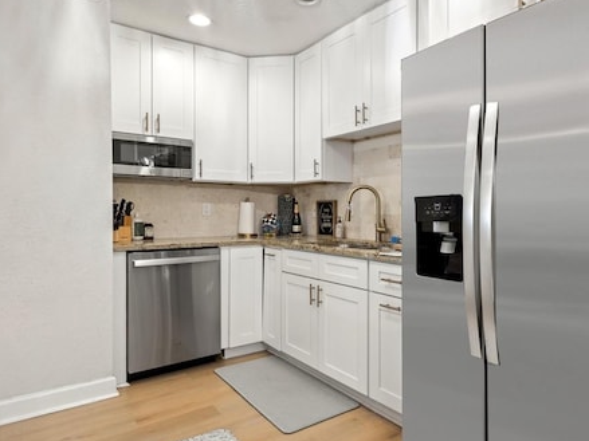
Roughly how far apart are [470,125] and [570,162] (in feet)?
1.21

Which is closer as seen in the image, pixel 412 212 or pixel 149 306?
pixel 412 212

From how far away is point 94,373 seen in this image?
2.81 meters

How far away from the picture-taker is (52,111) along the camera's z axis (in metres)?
2.69

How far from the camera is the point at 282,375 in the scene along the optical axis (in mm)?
3036

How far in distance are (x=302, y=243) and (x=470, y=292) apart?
1.72m

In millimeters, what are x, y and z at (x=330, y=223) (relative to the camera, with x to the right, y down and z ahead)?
(325, 25, 3810)

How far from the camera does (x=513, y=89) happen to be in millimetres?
1375

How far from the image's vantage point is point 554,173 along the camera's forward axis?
126 cm

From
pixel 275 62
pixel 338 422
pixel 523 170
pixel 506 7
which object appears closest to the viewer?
pixel 523 170

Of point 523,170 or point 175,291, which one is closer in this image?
point 523,170

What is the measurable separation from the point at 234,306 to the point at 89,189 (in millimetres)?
1304

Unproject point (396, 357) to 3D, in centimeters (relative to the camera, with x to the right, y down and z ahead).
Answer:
(53, 71, 221)

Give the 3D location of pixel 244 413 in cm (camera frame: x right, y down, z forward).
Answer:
(-28, 110, 251)

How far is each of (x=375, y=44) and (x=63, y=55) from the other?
1.90 meters

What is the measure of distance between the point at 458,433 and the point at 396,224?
5.73ft

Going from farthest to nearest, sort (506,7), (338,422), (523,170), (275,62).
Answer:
(275,62)
(338,422)
(506,7)
(523,170)

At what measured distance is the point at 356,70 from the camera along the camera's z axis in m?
3.02

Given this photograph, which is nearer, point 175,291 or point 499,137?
point 499,137

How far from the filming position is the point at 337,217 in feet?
12.3

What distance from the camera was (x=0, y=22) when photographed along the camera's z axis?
2.56 m

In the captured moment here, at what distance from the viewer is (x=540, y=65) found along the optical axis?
130 centimetres

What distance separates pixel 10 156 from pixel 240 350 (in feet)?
6.65
